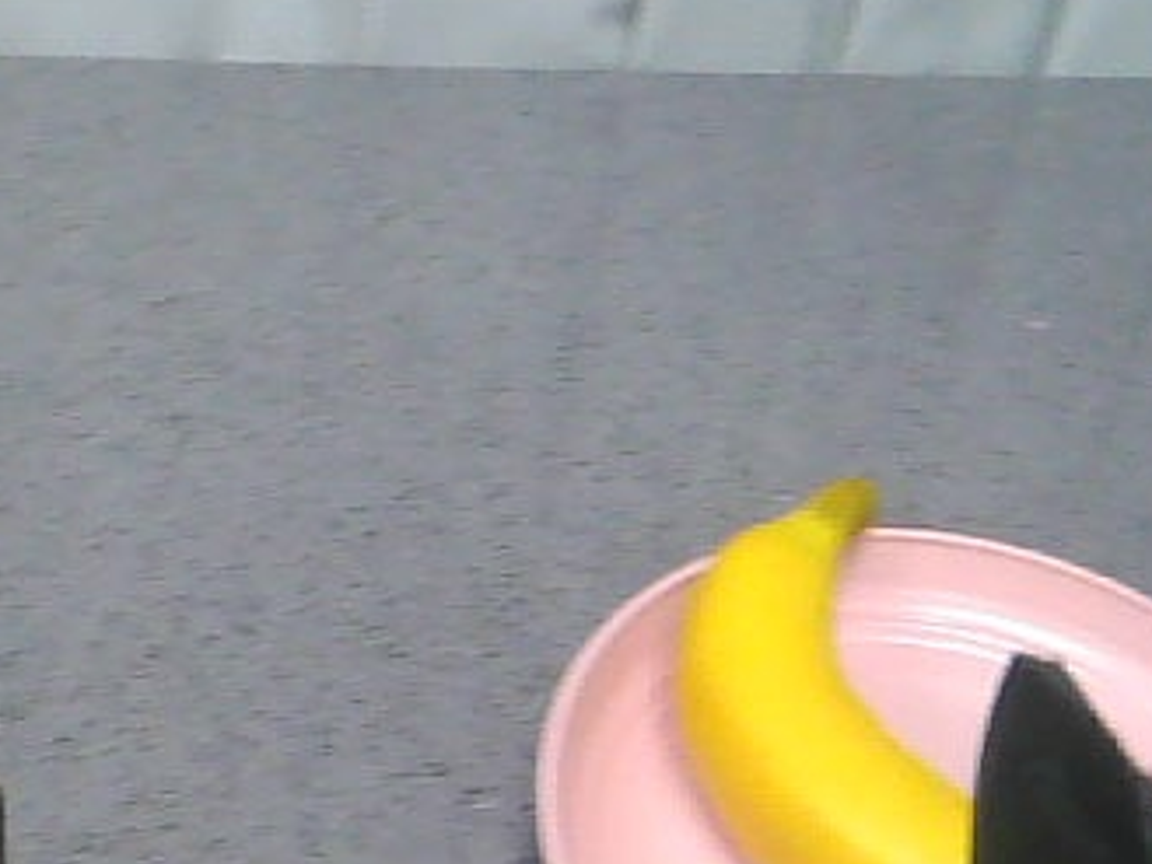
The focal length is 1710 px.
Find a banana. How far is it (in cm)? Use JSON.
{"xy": [845, 816], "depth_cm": 37.1}
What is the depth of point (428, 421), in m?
0.54
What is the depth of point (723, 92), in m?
0.74
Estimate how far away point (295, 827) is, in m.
0.41
